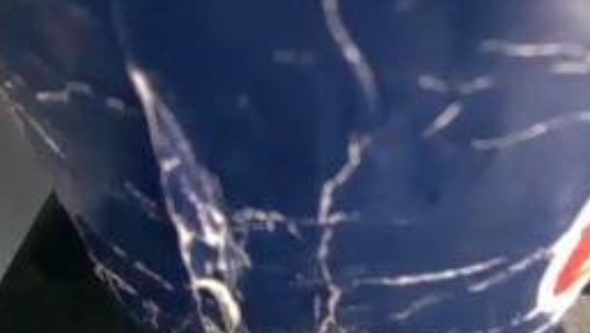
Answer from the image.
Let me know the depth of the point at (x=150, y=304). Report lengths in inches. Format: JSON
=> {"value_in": 2.7}
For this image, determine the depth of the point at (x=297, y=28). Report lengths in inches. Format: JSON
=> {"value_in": 1.6}
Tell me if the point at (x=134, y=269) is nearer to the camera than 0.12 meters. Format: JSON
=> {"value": true}
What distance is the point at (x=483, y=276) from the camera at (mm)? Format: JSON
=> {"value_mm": 60}
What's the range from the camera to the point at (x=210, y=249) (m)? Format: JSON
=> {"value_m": 0.057}
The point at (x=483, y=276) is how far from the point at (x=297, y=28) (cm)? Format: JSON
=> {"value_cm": 2.9}
